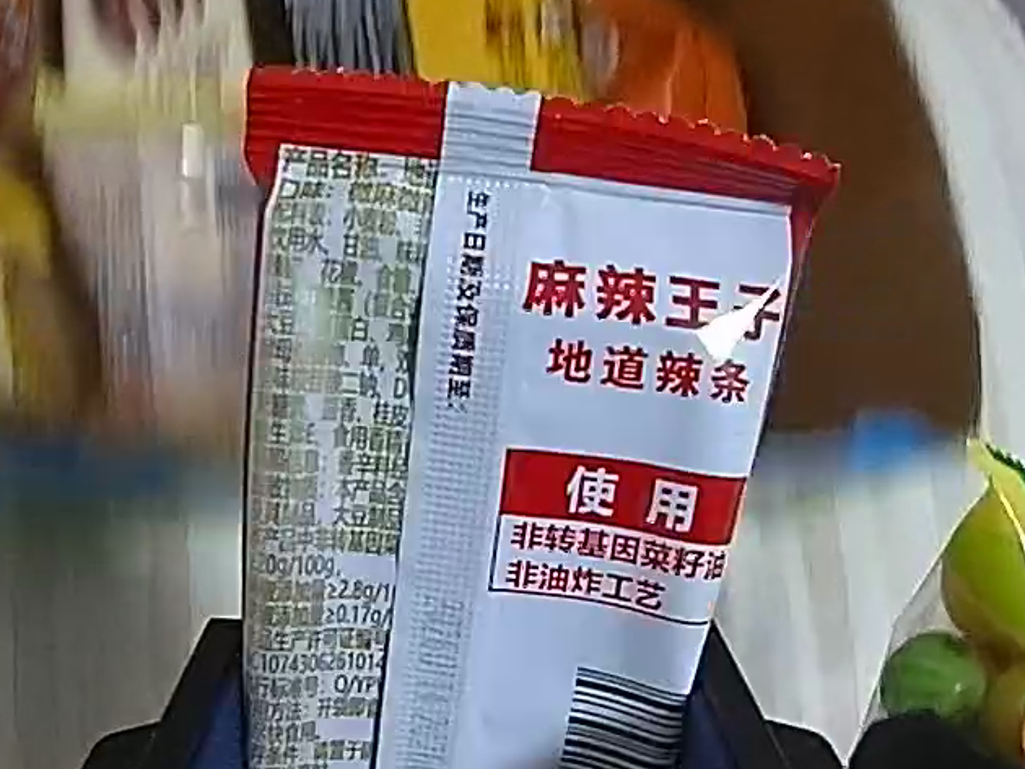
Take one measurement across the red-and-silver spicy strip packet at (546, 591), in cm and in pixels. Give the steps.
True size ≈ 5.3 cm
Endpoints: (245, 570), (715, 603)
Apparent size = √((715 - 245)² + (603 - 570)²) = 471 px
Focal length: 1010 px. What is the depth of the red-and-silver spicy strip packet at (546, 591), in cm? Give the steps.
Depth = focal length × true size / apparent size = 1010 × 5.3 / 471 = 11.4 cm
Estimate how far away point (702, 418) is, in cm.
10.6
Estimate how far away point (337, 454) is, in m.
0.106
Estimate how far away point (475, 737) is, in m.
0.111
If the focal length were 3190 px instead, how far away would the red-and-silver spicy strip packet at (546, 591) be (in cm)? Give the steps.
Depth = focal length × true size / apparent size = 3190 × 5.3 / 471 = 35.9 cm
